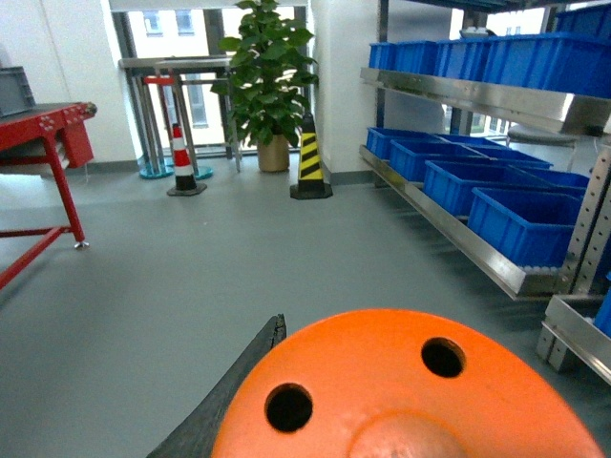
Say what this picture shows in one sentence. An indoor workspace with a grey floor, metal shelves of blue bins on the right, a potted plant at the back and a rounded orange object with dark holes in the foreground.
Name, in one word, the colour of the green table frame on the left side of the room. Red
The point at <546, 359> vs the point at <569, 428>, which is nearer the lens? the point at <569, 428>
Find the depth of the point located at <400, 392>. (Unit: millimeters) about 77mm
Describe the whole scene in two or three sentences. A bright room with a smooth grey floor has metal shelving holding blue plastic bins along the right and a red-framed table on the left. At the back, a leafy potted plant stands near windows, with a red and white cone and a yellow and black striped cone on the floor. A rounded orange object with two dark holes fills the bottom of the view.
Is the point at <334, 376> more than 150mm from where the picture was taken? no
